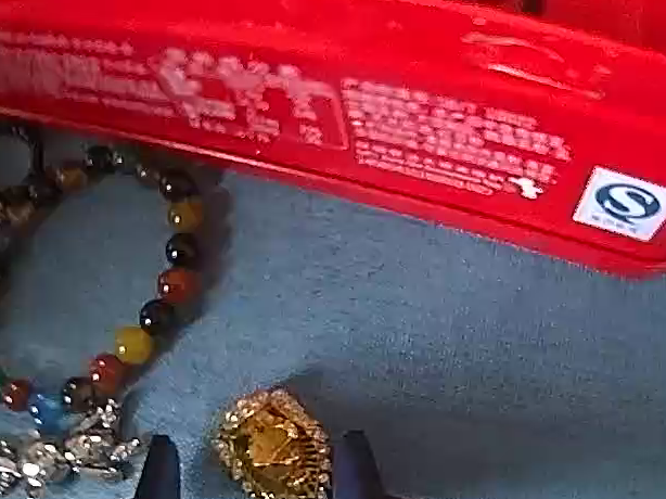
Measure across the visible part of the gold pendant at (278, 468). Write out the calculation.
Real span ≈ 1.9 cm
Opposite edges: (246, 497), (324, 428)
Span in the image = √((324 - 246)² + (497 - 428)²) = 104 px
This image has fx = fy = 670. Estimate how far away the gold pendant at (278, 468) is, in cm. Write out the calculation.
Distance = focal length × real span / span in the image = 670 × 1.9 / 104 = 12.2 cm
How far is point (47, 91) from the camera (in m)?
0.134
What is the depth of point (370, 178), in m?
0.119
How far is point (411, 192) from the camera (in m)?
0.118
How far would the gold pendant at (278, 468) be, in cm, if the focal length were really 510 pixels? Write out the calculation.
Distance = focal length × real span / span in the image = 510 × 1.9 / 104 = 9.3 cm
